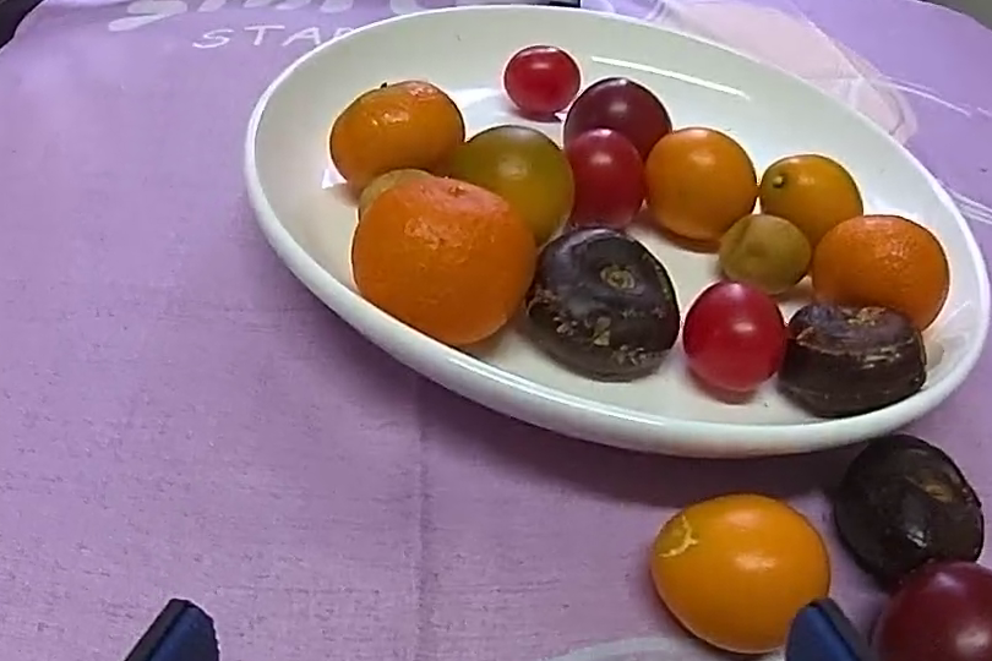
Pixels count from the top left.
is the dark fruit located at [603, 305] more than 30mm across
Write 1 for yes and 0 for no.
=> 1
To place the white plate located at [704, 83] at the horizontal centre of the image, should we move it left or right?
=> left
Destination is the white plate located at [704, 83]. Moving the dark fruit located at [603, 305] there: closer to the camera or farther from the camera?
=> farther
On screen, must the white plate located at [704, 83] move down or up to reach the dark fruit located at [603, 305]?
=> down
